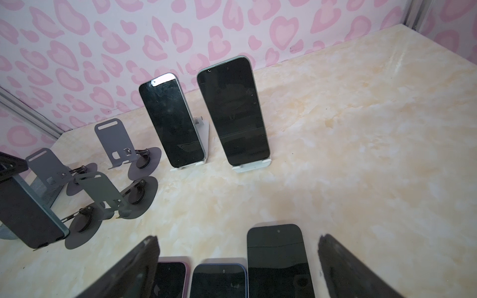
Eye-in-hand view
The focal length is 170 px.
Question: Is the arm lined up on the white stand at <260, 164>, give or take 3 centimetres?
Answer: nope

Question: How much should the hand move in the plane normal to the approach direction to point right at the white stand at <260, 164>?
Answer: right by 0.038 metres, down by 0.055 metres

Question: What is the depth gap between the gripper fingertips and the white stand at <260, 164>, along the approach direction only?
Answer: 0.175 metres

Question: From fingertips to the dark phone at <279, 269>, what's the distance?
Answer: 0.131 metres

